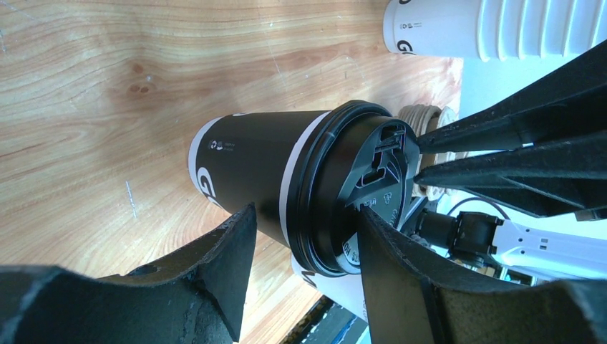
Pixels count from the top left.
left/right shift for the cup at (315, 164):
4 millimetres right
